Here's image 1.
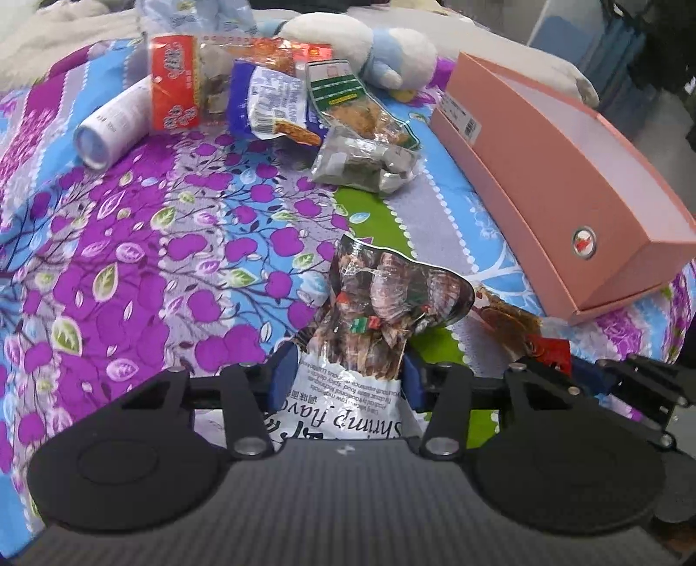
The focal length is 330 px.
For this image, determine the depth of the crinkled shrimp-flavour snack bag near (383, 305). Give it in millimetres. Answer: Somewhere near 158mm.
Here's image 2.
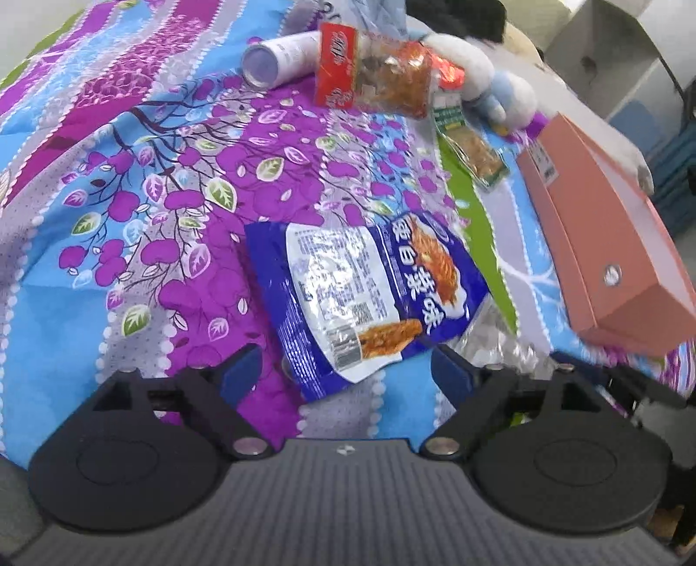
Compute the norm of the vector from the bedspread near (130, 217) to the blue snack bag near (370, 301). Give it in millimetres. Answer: Approximately 167mm.
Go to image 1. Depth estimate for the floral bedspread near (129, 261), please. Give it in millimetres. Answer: Roughly 188mm.
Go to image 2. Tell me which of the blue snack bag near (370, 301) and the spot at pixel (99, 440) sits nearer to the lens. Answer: the spot at pixel (99, 440)
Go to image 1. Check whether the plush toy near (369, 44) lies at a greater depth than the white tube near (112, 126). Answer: yes
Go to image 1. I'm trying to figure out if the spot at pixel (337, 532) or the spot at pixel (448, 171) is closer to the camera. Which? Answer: I'd say the spot at pixel (337, 532).
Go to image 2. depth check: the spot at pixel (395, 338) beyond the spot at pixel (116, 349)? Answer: yes
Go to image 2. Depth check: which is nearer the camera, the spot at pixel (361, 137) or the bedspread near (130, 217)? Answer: Closer: the bedspread near (130, 217)
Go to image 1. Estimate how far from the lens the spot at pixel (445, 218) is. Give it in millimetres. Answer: Depth: 291mm.
